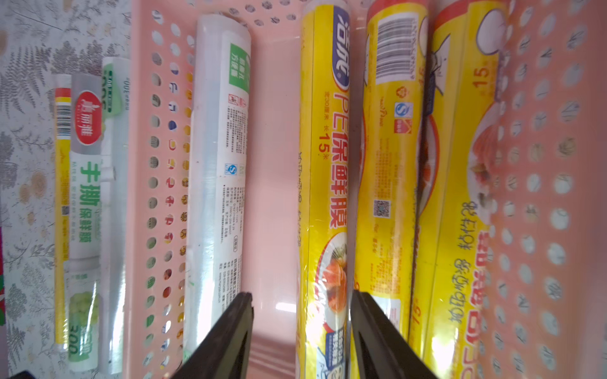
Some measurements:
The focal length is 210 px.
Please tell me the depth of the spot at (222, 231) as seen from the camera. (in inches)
Roughly 7.0in.
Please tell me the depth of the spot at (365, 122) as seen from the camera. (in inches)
Roughly 6.2in.
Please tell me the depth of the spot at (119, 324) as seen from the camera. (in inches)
Roughly 9.0in.
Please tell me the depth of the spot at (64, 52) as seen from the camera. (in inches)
Roughly 12.0in.
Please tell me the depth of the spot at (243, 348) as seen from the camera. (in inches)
Roughly 3.1in.
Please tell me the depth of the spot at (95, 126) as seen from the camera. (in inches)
Roughly 9.2in.
